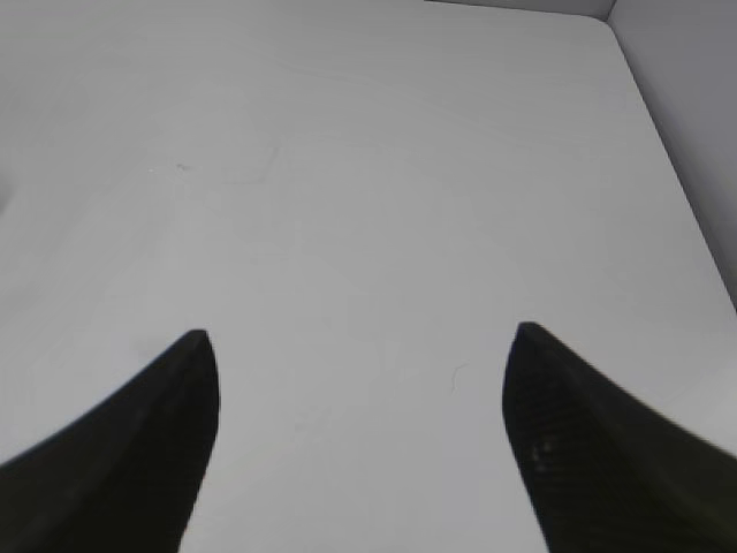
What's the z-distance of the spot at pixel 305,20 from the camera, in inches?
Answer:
~22.6in
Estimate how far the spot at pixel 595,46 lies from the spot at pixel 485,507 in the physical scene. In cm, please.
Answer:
~48.5cm
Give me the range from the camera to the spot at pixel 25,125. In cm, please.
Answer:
~44.9cm
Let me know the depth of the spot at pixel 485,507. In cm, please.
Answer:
~30.4cm
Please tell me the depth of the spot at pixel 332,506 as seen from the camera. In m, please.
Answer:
~0.298m
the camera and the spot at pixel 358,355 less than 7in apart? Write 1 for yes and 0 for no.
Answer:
0
